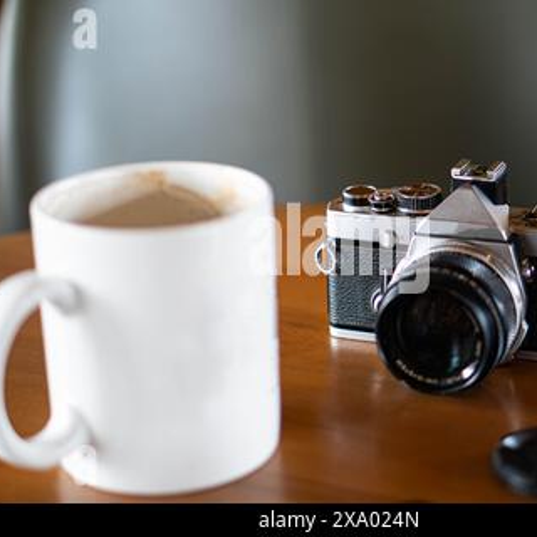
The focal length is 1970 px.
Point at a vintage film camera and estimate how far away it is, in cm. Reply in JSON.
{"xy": [469, 277], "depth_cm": 83.4}
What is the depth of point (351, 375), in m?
0.879
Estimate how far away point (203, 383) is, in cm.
76.0
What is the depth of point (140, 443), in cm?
76.3
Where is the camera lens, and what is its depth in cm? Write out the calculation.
Location: (447, 323)
Opposite edges: (395, 375), (495, 272)
Apparent size = √((495 - 395)² + (375 - 272)²) = 144 px
Physical size ≈ 6.2 cm
Distance from the camera = focal length × physical size / apparent size = 1970 × 6.2 / 144 = 84.8 cm
